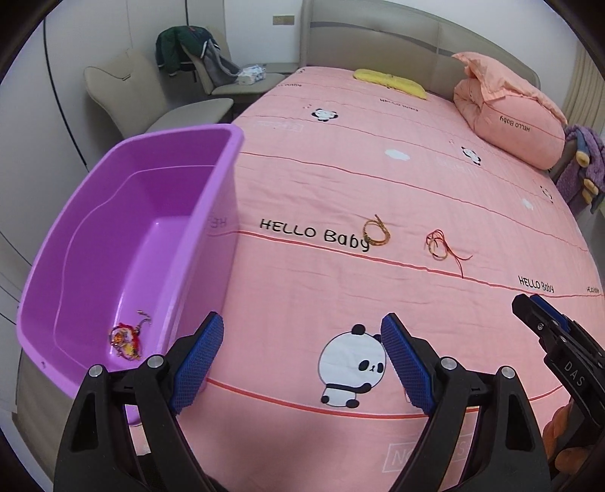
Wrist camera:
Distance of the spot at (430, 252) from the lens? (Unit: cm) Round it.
40 cm
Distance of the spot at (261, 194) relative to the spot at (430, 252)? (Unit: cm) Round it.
36 cm
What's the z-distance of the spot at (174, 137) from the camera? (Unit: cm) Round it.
28 cm
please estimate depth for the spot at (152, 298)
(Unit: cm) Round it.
32 cm
